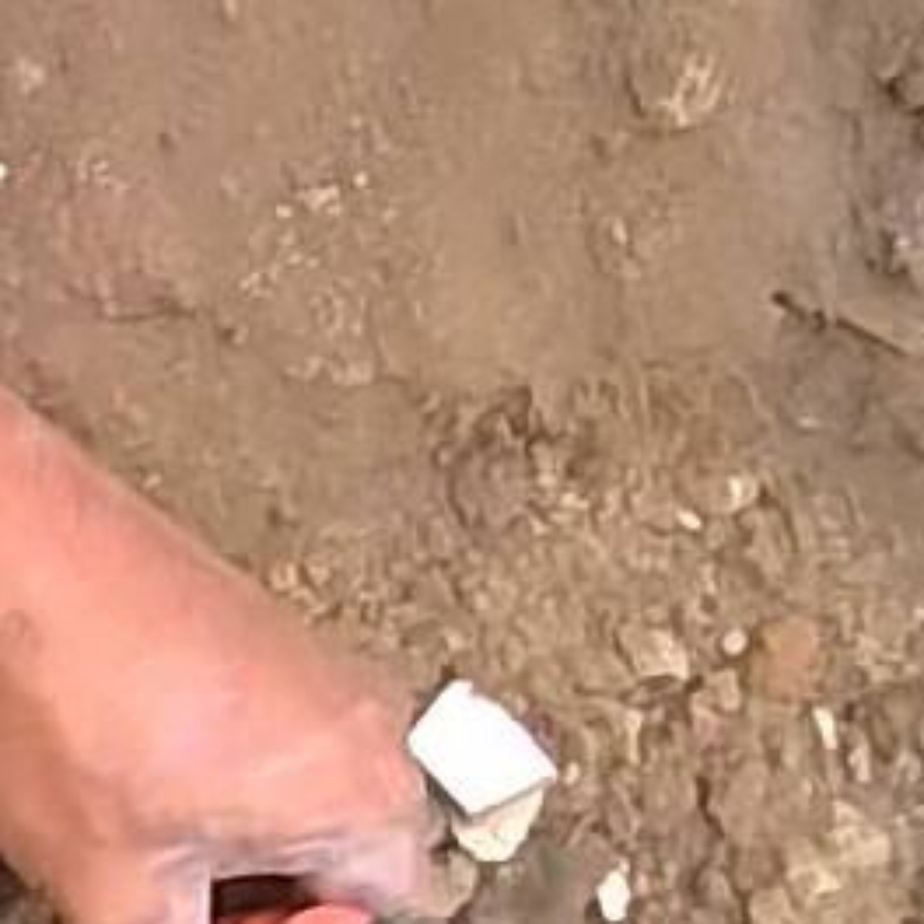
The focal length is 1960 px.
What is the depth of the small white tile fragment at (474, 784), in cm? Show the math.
Edges: (417, 717), (535, 824)
Physical size ≈ 4.1 cm
Apparent size = √((535 - 417)² + (824 - 717)²) = 159 px
Distance = focal length × physical size / apparent size = 1960 × 4.1 / 159 = 50.5 cm
